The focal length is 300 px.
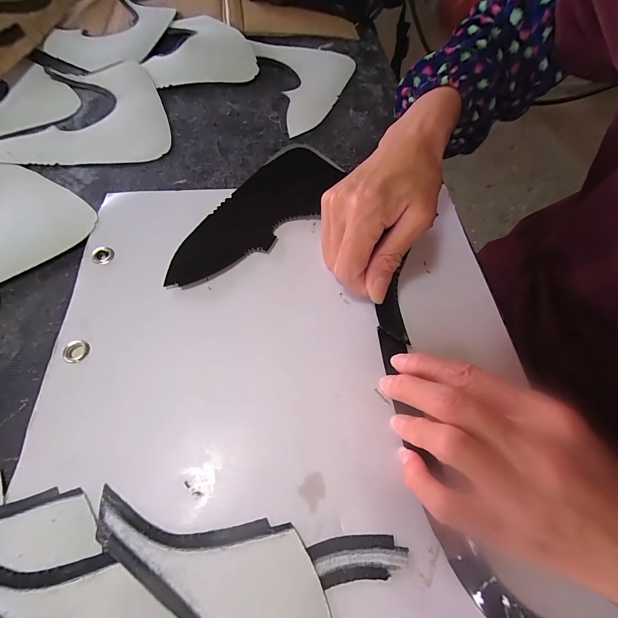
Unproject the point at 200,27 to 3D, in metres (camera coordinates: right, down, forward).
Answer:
(-0.143, -0.373, 0.402)

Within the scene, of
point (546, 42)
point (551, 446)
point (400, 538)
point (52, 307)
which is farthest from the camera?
point (546, 42)

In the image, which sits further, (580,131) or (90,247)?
(580,131)

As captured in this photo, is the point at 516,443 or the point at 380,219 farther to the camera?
the point at 380,219

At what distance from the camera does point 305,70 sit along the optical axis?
393 millimetres

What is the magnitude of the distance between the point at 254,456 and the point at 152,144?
0.310m

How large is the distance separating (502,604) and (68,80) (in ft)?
1.983

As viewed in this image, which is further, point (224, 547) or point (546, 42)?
point (546, 42)

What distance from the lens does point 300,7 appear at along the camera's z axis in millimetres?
462

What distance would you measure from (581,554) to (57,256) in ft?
1.194

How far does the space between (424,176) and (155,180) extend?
0.782ft

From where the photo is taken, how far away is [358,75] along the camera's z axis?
0.391m

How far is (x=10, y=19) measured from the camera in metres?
0.384

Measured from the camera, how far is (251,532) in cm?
15.6

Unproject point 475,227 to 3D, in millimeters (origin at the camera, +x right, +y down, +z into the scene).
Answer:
(729, -358, 1327)

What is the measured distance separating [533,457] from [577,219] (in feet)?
0.871

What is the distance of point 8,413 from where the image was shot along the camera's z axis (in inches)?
7.38

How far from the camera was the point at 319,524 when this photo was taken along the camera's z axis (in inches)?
6.31

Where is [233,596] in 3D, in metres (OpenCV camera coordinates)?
(-0.035, 0.134, 0.142)

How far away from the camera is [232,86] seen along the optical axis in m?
0.358

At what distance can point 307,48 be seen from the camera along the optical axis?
0.415m

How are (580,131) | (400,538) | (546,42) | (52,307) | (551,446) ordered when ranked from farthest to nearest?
(580,131) → (546,42) → (52,307) → (400,538) → (551,446)

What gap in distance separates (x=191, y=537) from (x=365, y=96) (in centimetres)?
45.5
